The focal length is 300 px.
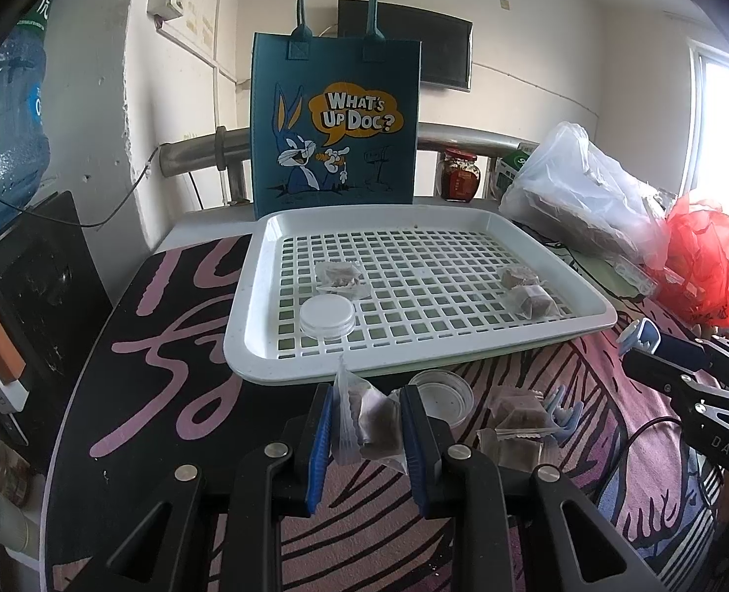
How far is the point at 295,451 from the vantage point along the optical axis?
7.9cm

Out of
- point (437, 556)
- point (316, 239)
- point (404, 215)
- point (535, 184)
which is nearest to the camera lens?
point (437, 556)

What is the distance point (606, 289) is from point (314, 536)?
409 mm

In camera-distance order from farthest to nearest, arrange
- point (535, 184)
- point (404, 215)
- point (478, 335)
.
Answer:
point (535, 184) > point (404, 215) > point (478, 335)

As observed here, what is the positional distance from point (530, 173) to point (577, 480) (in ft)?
1.62

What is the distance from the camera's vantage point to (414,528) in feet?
0.36

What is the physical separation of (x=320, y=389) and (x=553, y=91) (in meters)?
2.42

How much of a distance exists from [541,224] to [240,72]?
4.856 feet

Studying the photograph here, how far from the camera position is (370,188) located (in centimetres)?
45.9

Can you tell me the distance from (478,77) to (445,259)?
5.732 ft

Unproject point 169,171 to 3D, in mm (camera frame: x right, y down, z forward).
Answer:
(-339, -223, 417)

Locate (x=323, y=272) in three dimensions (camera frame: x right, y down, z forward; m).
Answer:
(-0.032, -0.019, 0.239)

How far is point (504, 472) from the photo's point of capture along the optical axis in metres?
0.07

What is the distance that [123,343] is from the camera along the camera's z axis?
194 millimetres

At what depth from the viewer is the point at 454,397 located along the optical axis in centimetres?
17.3

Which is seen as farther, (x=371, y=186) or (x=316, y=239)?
(x=371, y=186)

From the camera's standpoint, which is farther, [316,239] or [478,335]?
[316,239]

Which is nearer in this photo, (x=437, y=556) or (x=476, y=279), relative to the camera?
(x=437, y=556)

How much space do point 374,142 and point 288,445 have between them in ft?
1.47

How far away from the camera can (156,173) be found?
0.38m

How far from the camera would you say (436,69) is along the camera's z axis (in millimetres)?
1244

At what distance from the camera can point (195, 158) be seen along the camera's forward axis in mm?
420

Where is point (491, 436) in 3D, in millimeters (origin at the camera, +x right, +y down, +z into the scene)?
(66, 72, 134)
